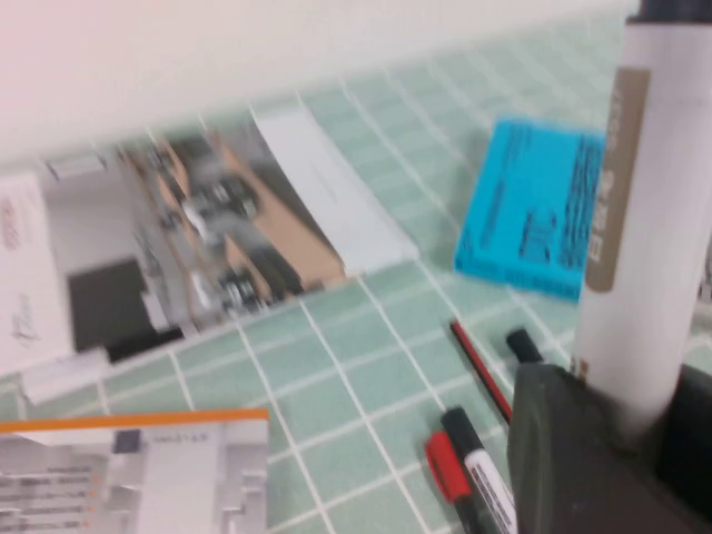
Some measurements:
### What's the depth to point 373,218, in inches? Digits only.
21.4

### Work out how far point 71,328 is from the camera's viewpoint. Give it in inches. Digits only.
18.0

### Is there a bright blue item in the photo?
Yes, there is a bright blue item in the photo.

### the depth at point 658,391, in inches? Digits only.
4.0

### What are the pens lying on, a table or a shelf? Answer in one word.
Table

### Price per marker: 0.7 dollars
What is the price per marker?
The price per marker is 0.7 dollars.

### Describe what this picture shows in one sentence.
A dark gripper holds a white cylindrical object with a brown label above a green surface with a white grid, where pens, a bright blue box and some printed papers or booklets are lying.

### Is the gap between the camera and the pen located at 650,200 smaller than 2.4 inches?
No

